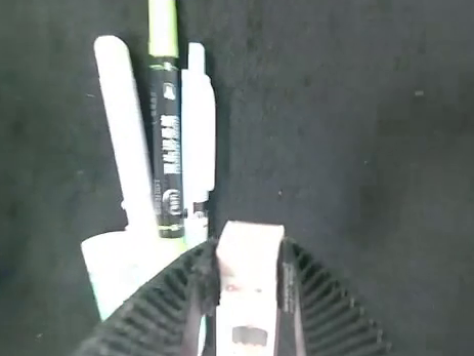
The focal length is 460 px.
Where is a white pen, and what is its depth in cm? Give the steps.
Location: (198, 94)
Opposite edges: (182, 145), (215, 145)
Size in pixels = 215 - 182 = 33 px
Physical size ≈ 1.3 cm
Distance from the camera = focal length × physical size / size in pixels = 460 × 1.3 / 33 = 18.1 cm
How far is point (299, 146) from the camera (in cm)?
20.0
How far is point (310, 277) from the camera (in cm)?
11.7
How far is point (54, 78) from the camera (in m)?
0.193
